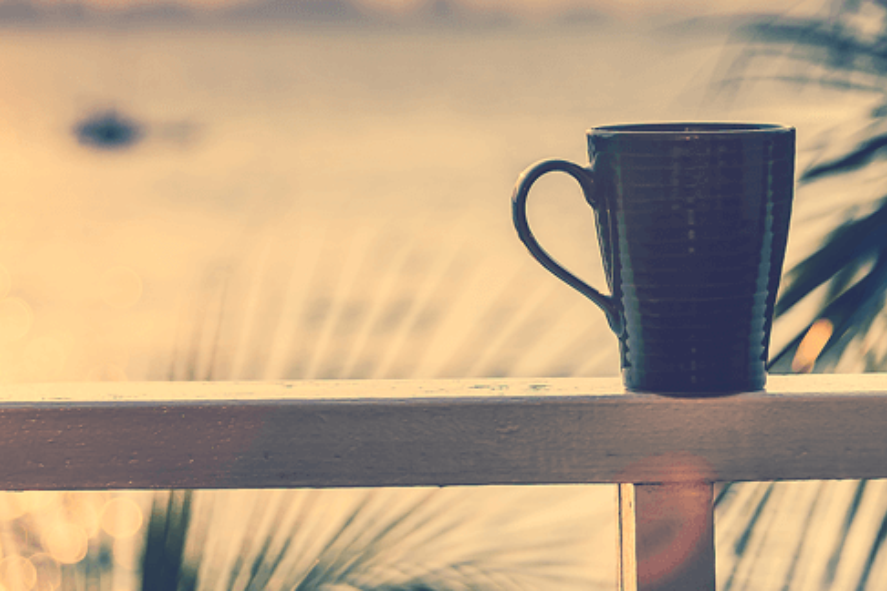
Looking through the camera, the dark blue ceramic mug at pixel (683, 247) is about 705mm away.
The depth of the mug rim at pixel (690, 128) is 753mm.
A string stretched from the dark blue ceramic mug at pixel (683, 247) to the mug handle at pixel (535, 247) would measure 67mm.
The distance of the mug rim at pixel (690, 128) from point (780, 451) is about 142mm.
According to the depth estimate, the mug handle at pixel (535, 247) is 747mm from the camera.
